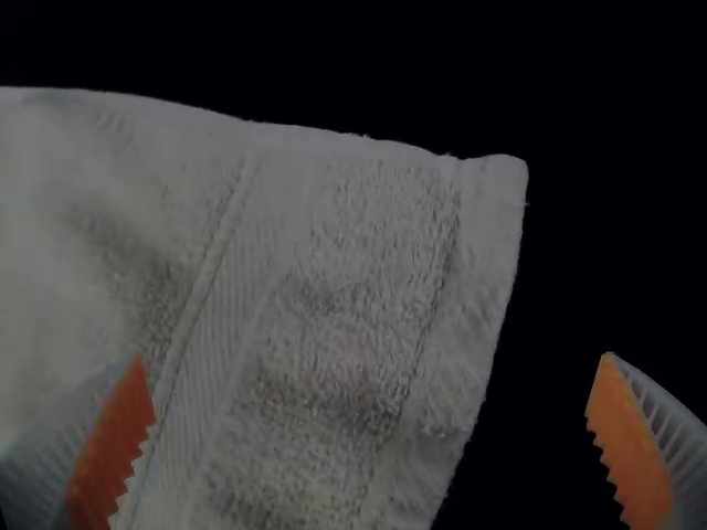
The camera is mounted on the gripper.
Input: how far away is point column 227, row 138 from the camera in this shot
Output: 19.4 centimetres
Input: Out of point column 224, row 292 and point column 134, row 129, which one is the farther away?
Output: point column 134, row 129
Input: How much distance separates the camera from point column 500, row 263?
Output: 15.6 centimetres
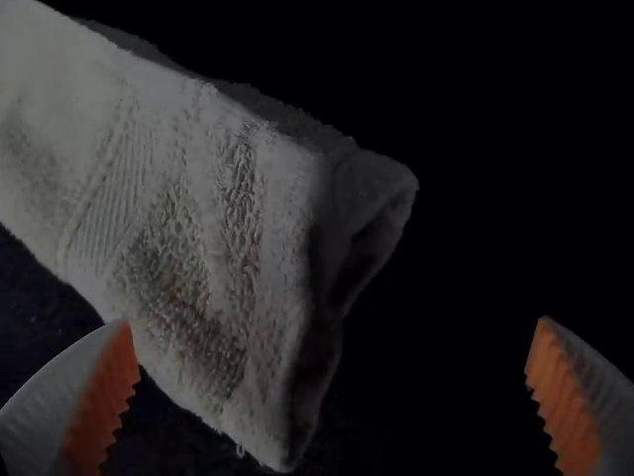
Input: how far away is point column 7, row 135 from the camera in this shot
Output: 17.6 centimetres
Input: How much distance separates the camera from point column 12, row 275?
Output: 22.0 centimetres
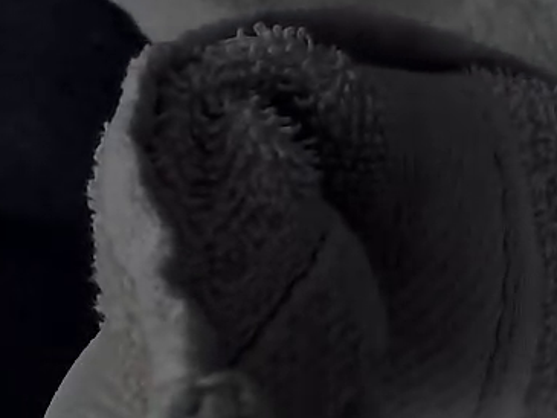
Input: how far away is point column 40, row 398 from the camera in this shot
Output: 31.2 centimetres
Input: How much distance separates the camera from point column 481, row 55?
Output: 17.0 centimetres
